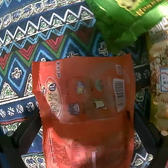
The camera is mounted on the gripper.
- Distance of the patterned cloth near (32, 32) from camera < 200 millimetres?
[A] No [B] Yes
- B
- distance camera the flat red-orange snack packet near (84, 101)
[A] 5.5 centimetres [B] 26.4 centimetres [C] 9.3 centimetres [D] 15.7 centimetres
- C
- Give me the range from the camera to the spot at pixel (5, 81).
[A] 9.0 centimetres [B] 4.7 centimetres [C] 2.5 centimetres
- A
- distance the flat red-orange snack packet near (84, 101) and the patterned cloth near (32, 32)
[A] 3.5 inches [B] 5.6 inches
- A
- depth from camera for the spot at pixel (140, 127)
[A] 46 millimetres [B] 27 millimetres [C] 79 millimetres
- C
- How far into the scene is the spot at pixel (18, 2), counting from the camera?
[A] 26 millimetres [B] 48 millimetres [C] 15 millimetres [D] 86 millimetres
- D
